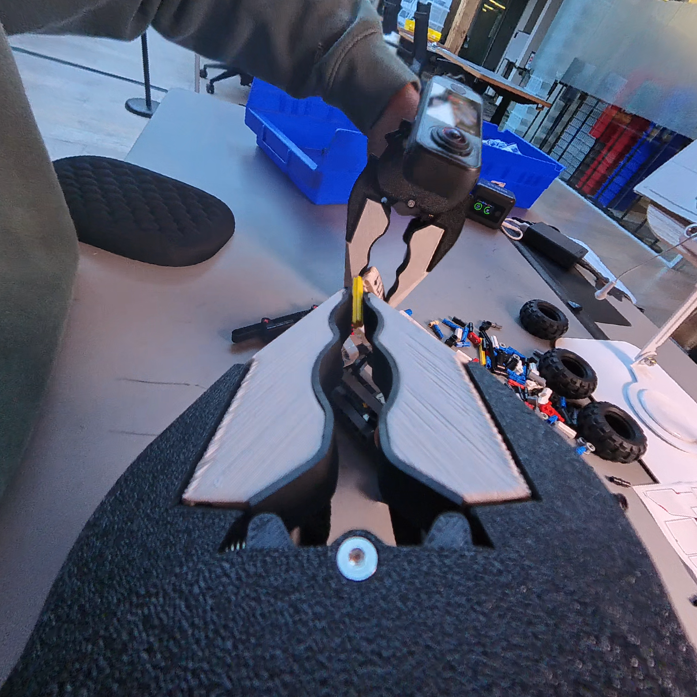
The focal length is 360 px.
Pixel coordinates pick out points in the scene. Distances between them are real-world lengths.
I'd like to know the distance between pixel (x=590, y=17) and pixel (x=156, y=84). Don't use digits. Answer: five thousand one hundred seventy-four millimetres
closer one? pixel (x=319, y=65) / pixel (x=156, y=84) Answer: pixel (x=319, y=65)
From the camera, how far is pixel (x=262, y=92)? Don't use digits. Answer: five hundred five millimetres
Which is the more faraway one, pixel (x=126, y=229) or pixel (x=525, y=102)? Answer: pixel (x=525, y=102)
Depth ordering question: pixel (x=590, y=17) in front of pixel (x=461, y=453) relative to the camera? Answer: no
